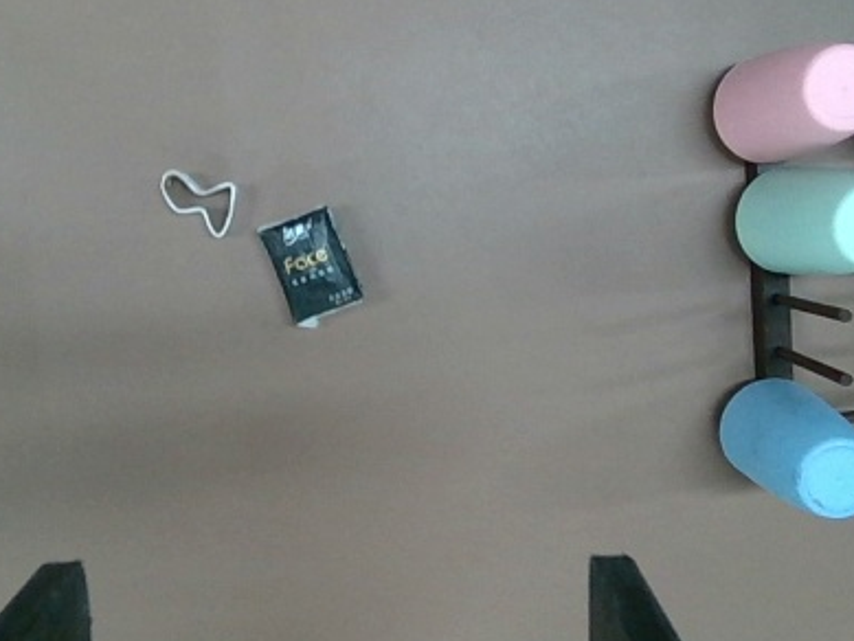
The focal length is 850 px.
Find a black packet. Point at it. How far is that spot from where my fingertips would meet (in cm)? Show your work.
Where the fingertips would meet: pixel (340, 574), depth ≈ 16.4 cm
Black packet: pixel (306, 249), depth ≈ 60.8 cm
Ahead = object depth - fingertip depth = 60.8 - 16.4 = 44.4 cm
Right of the fingertips ≈ -5.4 cm
Down from the fingertips ≈ -7.1 cm
Straight-line distance = √(ahead² + right² + down²) = √(44.4² + (-5.4)² + (-7.1)²) = 45.3 cm
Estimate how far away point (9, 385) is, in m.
0.64
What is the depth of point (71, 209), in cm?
62.9
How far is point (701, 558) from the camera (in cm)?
65.8
